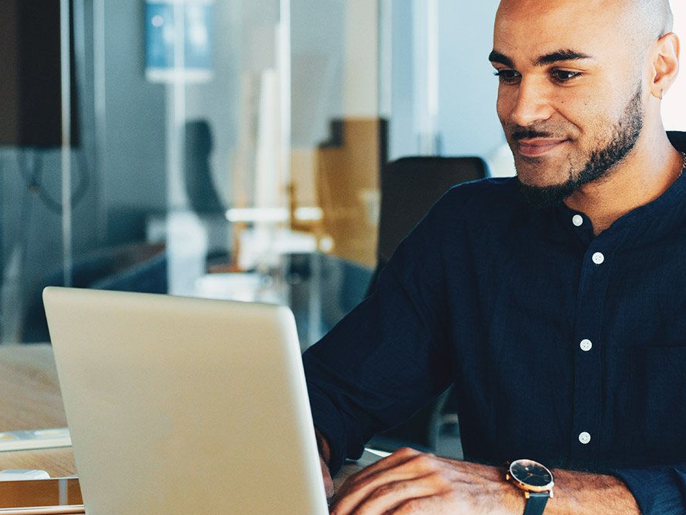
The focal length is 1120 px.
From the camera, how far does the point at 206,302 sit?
896 millimetres

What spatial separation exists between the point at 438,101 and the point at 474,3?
469 mm

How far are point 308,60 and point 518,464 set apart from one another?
413cm

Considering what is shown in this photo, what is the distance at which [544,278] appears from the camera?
1.49m

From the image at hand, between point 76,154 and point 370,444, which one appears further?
point 76,154

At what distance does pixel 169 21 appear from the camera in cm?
484

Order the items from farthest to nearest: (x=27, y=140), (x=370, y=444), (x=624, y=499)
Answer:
(x=27, y=140) > (x=370, y=444) > (x=624, y=499)

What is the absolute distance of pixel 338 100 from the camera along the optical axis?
5.10 metres

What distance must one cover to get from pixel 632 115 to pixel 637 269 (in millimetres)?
213

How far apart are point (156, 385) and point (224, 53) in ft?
13.5

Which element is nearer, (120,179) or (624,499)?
(624,499)

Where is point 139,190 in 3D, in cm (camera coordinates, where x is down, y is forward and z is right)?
(-29, 484, -86)

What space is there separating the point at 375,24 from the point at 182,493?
4302 millimetres

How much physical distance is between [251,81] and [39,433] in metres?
3.52

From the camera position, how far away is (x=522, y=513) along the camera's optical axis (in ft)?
3.36

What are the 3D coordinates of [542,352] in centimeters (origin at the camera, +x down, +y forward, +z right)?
(12, 146, 26)

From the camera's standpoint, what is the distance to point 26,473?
51.5 inches

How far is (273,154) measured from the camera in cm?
502

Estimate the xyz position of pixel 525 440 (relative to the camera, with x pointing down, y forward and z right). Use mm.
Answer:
(242, 1473, 241)

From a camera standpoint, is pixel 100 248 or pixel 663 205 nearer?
pixel 663 205

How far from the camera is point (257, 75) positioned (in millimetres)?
4969

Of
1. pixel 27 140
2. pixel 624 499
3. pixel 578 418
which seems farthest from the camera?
pixel 27 140

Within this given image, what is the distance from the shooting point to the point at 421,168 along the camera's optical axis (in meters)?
2.75
